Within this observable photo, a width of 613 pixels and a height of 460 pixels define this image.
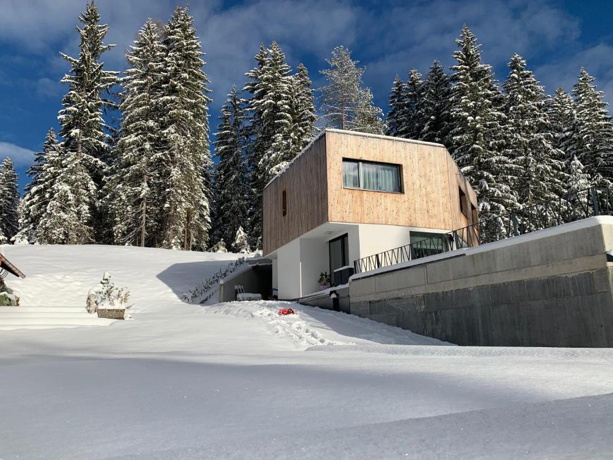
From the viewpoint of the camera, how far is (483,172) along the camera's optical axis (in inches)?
1198

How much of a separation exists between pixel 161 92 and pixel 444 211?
96.8 feet

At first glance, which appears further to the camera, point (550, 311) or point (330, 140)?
point (330, 140)

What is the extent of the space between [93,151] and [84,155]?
10.3 ft

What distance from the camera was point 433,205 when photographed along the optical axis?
60.5 ft

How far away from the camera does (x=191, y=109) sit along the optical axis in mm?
41137

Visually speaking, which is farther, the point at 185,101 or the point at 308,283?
the point at 185,101

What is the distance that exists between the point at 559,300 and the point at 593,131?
35029 millimetres

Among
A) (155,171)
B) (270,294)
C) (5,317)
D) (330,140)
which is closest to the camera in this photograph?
(5,317)

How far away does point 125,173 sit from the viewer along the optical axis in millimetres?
37887

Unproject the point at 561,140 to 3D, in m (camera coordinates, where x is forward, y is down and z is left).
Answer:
(40.88, -7.75, -22.18)

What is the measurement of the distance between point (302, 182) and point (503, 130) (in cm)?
2069

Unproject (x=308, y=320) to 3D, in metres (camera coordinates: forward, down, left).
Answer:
(13.63, 2.65, -0.05)

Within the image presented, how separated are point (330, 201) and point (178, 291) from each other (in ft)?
35.8

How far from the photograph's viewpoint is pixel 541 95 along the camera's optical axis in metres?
39.2

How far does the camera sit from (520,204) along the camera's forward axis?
31.8 m

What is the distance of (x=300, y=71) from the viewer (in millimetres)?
44561

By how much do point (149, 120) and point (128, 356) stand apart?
1411 inches

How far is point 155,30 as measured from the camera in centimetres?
4233

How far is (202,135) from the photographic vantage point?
137 ft

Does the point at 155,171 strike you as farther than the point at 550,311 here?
Yes

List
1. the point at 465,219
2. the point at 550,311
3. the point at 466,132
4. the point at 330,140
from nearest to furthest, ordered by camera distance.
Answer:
the point at 550,311 → the point at 330,140 → the point at 465,219 → the point at 466,132

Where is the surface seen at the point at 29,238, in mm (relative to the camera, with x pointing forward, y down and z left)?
(39281, 714, 23508)
